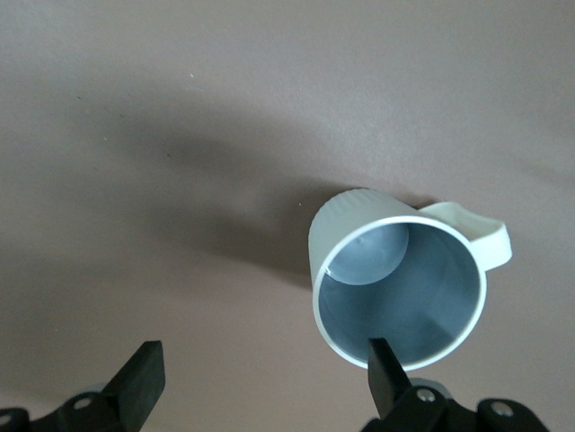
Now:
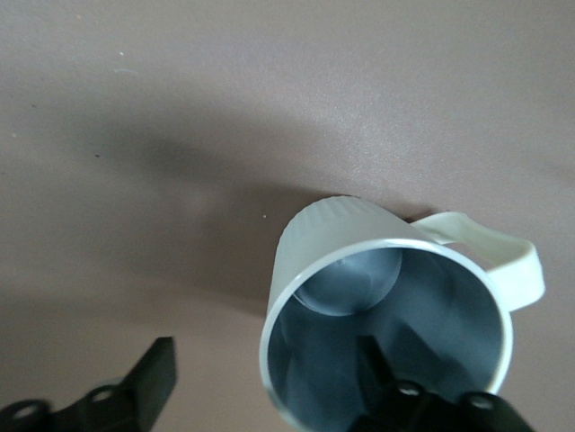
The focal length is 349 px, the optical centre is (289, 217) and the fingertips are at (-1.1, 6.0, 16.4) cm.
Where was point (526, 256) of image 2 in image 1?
[499, 230]
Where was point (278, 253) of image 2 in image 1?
[313, 233]
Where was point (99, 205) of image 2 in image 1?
[167, 194]
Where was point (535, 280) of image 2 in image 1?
[505, 247]
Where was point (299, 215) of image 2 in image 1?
[328, 203]
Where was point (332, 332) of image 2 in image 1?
[357, 297]
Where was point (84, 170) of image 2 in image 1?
[157, 166]
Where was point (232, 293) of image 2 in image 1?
[273, 267]
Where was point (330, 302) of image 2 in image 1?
[353, 274]
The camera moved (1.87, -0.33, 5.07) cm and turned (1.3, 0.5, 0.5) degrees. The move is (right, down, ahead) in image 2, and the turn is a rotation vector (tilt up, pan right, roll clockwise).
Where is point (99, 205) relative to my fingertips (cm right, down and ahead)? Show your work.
Same point in image 1: (167, 194)
Lens distortion: small
Without the rotation = (167, 194) rotated by (-1.3, -0.5, -0.5) degrees = (164, 203)
Disparity in x = 164 - 99 = 65 px
Pixels from centre = 164 - 289 = -125 px
Depth = (focal length * move right - pixels from centre * move ahead) / disparity = (349 * 1.87 - (-125) * 5.07) / 65 = (652.63 - (-633.75)) / 65 = 1286.38 / 65 = 19.8 cm
Right of the camera = (x - centre x) * depth / focal length = (99 - 289) * 19.8 / 349 = -10.8 cm
Down from the camera = (y - centre y) * depth / focal length = (205 - 217) * 19.8 / 349 = -0.7 cm
From the fingertips = (right, down, depth) - fingertips = (-10.8, -0.7, 19.8) - (-1.1, 6.0, 16.4) = (-9.7, -6.7, 3.4) cm
Would closing now pinch that exact spot? no
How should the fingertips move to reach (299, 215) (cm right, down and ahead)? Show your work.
Same point in image 1: (328, 203)
Lens distortion: small
Without the rotation = (328, 203) rotated by (-1.3, -0.5, -0.5) degrees = (325, 211)
Disparity in x = 325 - 299 = 26 px
Pixels from centre = 325 - 289 = 36 px
Depth = (focal length * move right - pixels from centre * move ahead) / disparity = (349 * 1.87 - 36 * 5.07) / 26 = (652.63 - 182.52) / 26 = 470.11 / 26 = 18.1 cm
Right of the camera = (x - centre x) * depth / focal length = (299 - 289) * 18.1 / 349 = 0.5 cm
Down from the camera = (y - centre y) * depth / focal length = (215 - 217) * 18.1 / 349 = -0.1 cm
From the fingertips = (right, down, depth) - fingertips = (0.5, -0.1, 18.1) - (-1.1, 6.0, 16.4) = (1.6, -6.1, 1.7) cm
Would closing now pinch that exact spot? no
